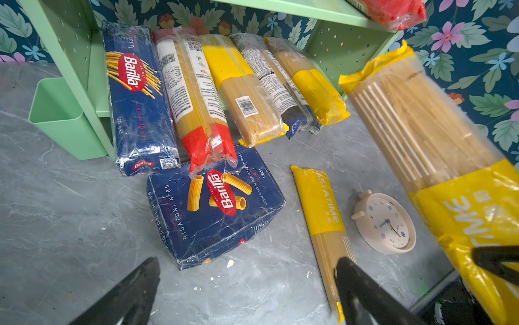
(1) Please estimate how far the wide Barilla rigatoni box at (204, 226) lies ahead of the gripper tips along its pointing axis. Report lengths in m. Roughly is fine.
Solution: Looks like 0.15m.
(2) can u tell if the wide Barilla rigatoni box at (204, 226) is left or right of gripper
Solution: Hmm, left.
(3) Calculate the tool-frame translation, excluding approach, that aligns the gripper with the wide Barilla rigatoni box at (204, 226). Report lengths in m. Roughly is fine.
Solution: You'd move 0.06m to the left and 0.11m down.
